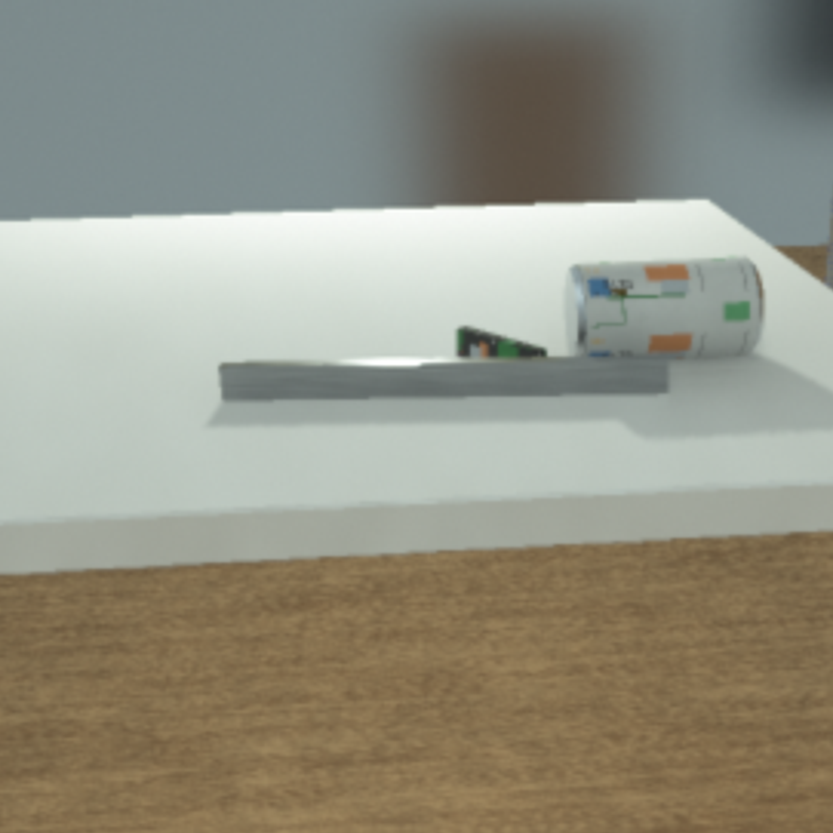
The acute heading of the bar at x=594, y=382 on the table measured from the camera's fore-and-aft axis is 84 deg.
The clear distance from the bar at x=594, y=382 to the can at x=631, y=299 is 3 centimeters.
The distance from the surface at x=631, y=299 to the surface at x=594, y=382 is 6 centimeters.
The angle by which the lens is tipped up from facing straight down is 70 deg.
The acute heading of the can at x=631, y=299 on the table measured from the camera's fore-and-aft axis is 90 deg.
